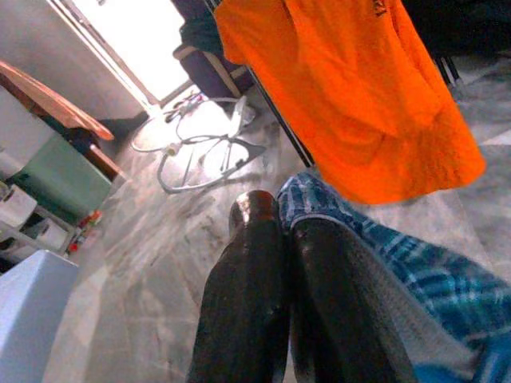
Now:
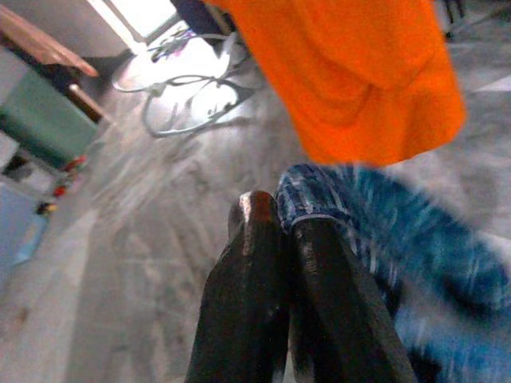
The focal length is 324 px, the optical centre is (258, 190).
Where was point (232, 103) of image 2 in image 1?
[244, 160]
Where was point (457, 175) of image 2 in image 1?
[471, 226]
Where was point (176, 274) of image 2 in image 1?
[190, 333]
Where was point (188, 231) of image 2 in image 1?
[202, 288]
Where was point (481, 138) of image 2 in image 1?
[490, 189]
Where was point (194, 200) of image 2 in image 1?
[208, 256]
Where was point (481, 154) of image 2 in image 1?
[493, 205]
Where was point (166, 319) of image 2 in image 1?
out of view
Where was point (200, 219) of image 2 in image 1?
hidden
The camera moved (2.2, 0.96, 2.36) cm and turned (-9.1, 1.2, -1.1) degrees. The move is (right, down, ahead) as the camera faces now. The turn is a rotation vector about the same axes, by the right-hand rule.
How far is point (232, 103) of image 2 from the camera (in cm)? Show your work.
Same point in image 1: (244, 160)
Lens distortion: small
Corrected for the turn = (244, 160) rotated by (9.1, -1.2, 1.1) degrees = (238, 106)
Disparity in x = 238 − 232 = 6 px, too small to triangulate
Depth by eye ≈ 146.7 cm
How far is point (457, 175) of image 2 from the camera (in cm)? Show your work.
Same point in image 1: (471, 226)
Lens distortion: small
Corrected for the turn = (471, 226) rotated by (9.1, -1.2, 1.1) degrees = (460, 178)
Disparity in x = 460 − 457 = 3 px, too small to triangulate
Depth by eye ≈ 84.6 cm
